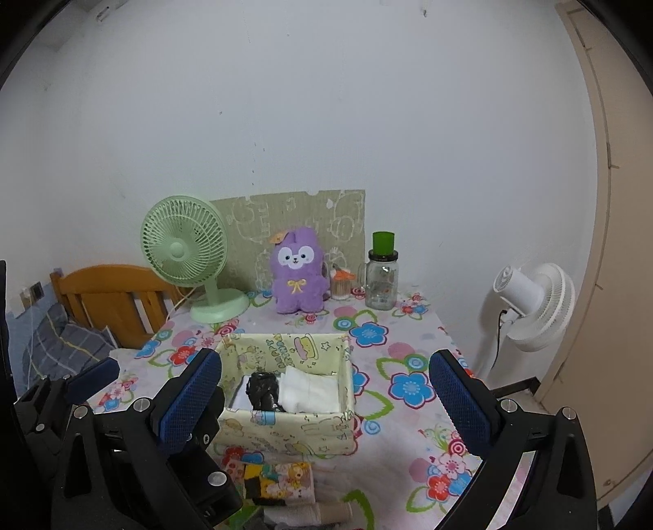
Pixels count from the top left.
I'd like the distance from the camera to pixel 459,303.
It's roughly 76.2 cm from the lens.
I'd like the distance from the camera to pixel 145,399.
It's roughly 6.4 cm from the lens.
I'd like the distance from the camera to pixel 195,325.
It's roughly 57.1 cm from the lens.
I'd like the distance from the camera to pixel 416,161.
It's roughly 59.7 cm from the lens.
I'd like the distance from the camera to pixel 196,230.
It's roughly 46.2 cm from the lens.
